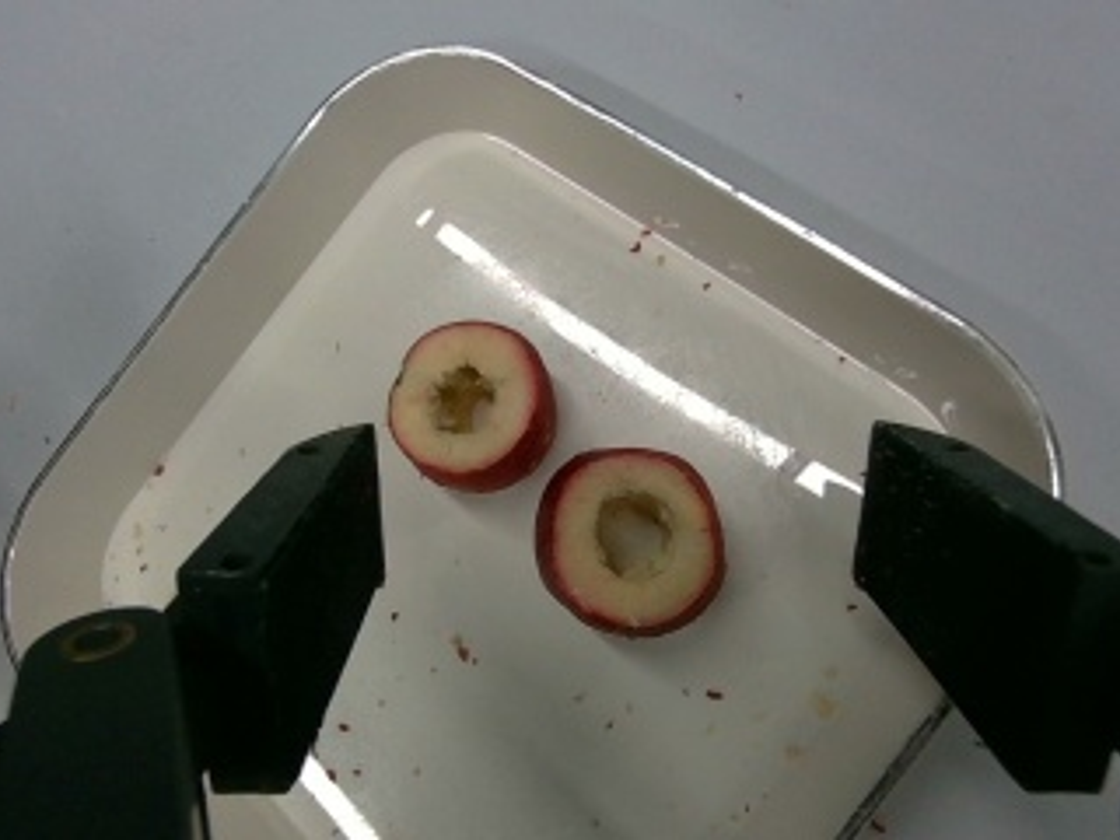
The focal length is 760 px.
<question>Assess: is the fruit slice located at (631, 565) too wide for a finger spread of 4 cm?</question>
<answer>no</answer>
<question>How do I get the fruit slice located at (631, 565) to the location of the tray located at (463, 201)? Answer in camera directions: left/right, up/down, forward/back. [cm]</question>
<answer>left by 3.1 cm, up by 6.8 cm, forward by 4.1 cm</answer>
